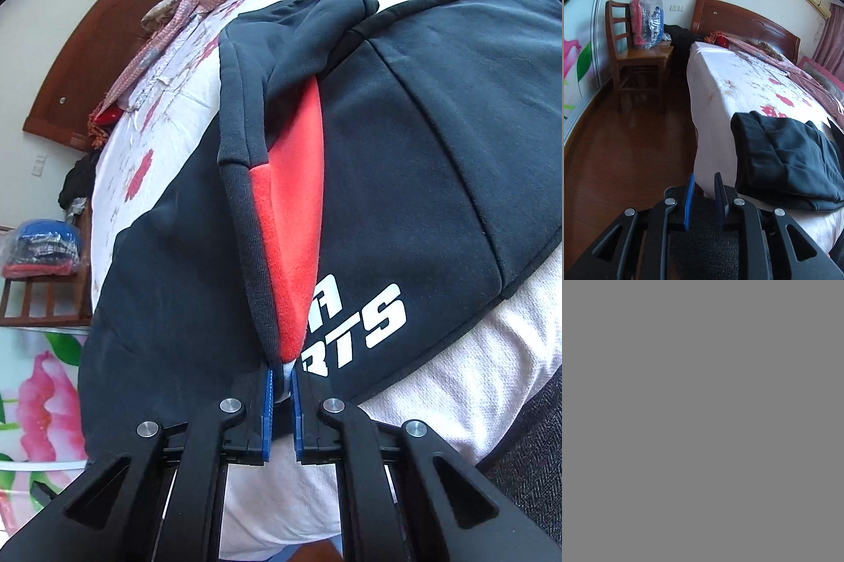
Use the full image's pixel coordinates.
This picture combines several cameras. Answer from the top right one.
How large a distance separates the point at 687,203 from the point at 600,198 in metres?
0.708

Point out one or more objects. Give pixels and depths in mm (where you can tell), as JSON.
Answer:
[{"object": "rumpled pink patterned cover", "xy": [811, 79]}, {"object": "brown wood floor", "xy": [618, 150], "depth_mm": 678}, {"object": "bed", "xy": [714, 103], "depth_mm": 323}]

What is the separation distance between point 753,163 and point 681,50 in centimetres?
124.0

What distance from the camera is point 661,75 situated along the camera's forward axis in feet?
2.205

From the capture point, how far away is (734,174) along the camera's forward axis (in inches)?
8.29

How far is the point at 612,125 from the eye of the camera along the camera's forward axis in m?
0.780

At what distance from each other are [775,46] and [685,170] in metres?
2.133

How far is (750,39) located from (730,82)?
1632 millimetres

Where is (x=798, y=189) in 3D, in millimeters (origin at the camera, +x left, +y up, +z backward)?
(-124, -64, -133)

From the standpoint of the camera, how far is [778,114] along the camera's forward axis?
0.340m

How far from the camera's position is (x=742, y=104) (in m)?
0.315

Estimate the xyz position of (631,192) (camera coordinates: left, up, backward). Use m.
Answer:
(0.364, -0.256, -0.556)

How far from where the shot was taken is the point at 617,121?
817mm

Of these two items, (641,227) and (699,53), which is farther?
(699,53)

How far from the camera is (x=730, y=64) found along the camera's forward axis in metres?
0.590

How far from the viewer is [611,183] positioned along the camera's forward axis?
0.553 metres

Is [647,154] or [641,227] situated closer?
[641,227]
